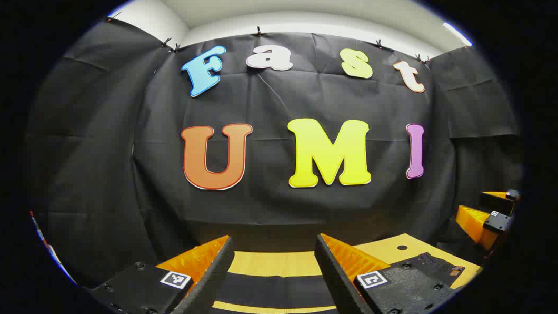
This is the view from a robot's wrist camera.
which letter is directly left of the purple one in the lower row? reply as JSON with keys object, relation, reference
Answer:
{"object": "yellow M", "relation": "left of", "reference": "purple I"}
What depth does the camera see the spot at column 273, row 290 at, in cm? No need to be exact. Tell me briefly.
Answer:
The spot at column 273, row 290 sits about 32 centimeters away.
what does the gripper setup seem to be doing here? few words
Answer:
showing or arranging colorful letters
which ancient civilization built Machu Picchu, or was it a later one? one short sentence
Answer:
Machu Picchu was built by the Inca in the 15th century, so it isn't truly ancient.
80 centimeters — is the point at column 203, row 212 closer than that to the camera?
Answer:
yes
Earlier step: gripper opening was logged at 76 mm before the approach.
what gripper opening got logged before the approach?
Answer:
76 mm
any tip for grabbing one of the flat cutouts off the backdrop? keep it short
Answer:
pinch gently by the edges
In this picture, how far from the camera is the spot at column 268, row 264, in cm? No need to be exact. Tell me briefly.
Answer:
The depth is 48 centimeters.
